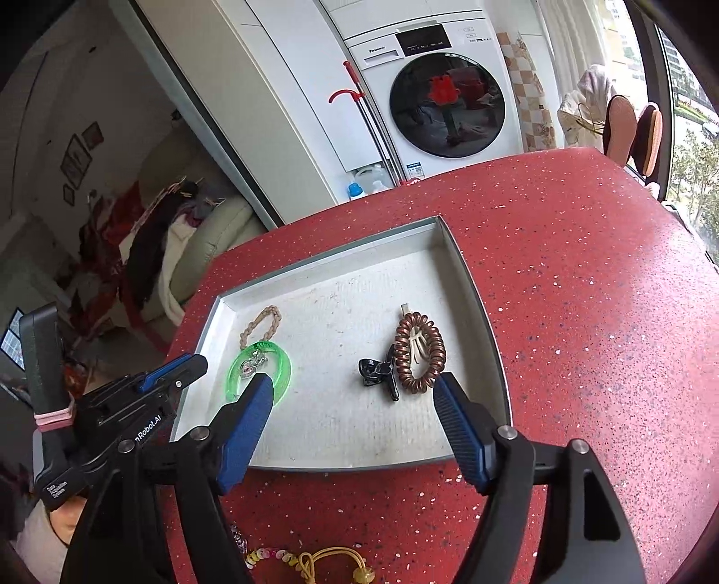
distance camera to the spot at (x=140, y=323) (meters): 1.048
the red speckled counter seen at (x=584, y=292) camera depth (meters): 0.168
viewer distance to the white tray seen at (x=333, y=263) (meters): 0.293
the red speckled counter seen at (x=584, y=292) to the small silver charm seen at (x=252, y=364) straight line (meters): 0.315
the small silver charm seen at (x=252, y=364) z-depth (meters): 0.263
